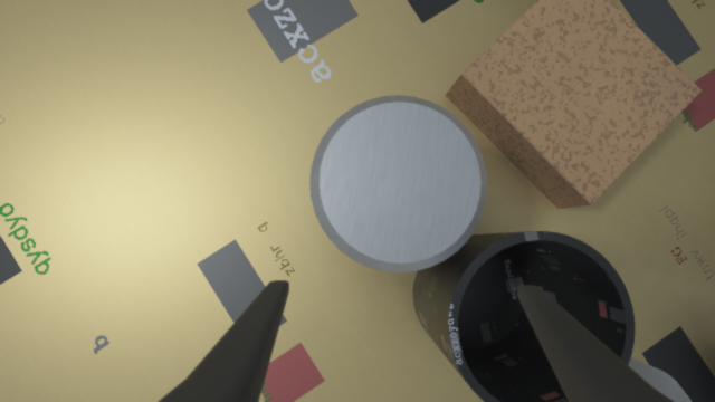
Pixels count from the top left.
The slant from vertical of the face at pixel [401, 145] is 90 degrees.
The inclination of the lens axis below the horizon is 85 degrees.
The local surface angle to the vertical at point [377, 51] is 90 degrees.
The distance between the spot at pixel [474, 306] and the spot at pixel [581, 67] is 6 inches.
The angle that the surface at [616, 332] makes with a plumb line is 1 degree.
